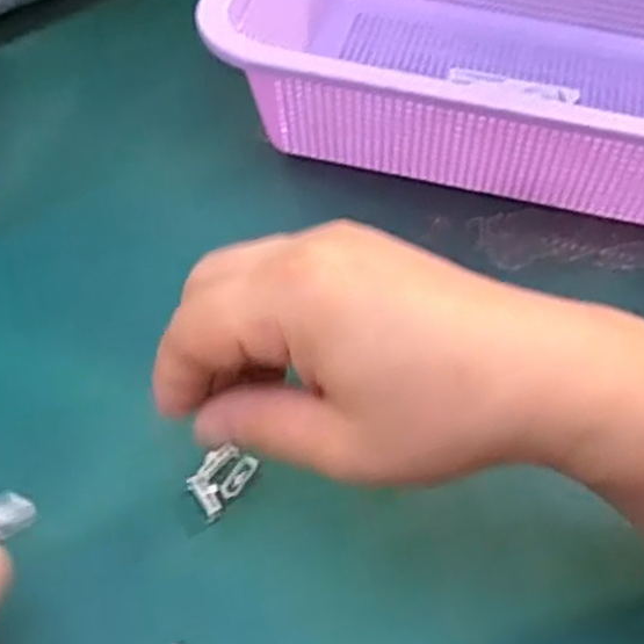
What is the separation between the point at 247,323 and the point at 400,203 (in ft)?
0.62

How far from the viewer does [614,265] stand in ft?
1.24

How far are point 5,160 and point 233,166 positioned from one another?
0.348 ft

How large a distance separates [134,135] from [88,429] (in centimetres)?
16.6

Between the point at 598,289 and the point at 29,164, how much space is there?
262 mm

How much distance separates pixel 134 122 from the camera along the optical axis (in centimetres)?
43.6

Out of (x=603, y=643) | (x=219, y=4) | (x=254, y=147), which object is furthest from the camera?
(x=254, y=147)

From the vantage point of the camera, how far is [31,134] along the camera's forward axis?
432mm

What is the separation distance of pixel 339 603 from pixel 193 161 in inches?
8.63

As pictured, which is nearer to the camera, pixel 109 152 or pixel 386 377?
pixel 386 377

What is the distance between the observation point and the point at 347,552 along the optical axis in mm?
293

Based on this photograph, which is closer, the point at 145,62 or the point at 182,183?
the point at 182,183

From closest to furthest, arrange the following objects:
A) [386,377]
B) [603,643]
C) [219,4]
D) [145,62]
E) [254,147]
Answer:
[386,377] → [603,643] → [219,4] → [254,147] → [145,62]

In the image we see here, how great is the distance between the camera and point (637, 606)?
278 mm

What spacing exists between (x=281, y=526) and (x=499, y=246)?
0.16 metres

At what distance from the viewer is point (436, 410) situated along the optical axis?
21.7 cm

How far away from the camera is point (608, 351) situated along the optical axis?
222 millimetres

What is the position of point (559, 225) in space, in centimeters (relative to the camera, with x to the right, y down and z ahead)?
(10.8, -4.3, 39.6)

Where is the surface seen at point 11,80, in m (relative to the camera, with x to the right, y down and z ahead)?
(-0.157, -0.121, 0.461)

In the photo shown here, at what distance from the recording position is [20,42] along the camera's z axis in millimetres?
479

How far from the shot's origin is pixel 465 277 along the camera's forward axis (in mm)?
237

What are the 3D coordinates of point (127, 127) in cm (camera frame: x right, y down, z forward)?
(-9.3, -9.3, 43.4)

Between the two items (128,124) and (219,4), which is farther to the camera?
(128,124)
